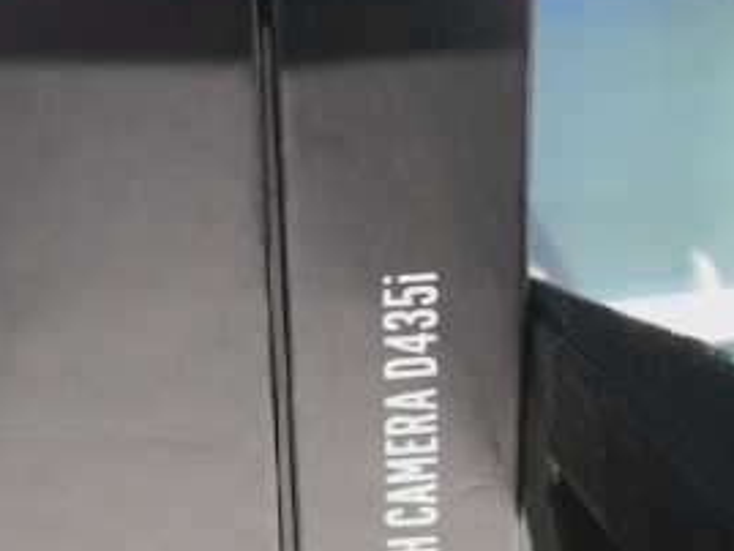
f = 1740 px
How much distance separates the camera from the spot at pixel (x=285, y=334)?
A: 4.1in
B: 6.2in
B: 6.2in

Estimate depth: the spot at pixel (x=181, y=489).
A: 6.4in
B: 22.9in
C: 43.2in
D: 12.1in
A: 6.4in

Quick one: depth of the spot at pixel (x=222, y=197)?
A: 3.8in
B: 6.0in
B: 6.0in

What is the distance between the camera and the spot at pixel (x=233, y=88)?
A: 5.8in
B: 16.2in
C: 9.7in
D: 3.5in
A: 5.8in

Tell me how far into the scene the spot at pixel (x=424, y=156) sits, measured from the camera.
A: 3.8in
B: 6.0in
B: 6.0in

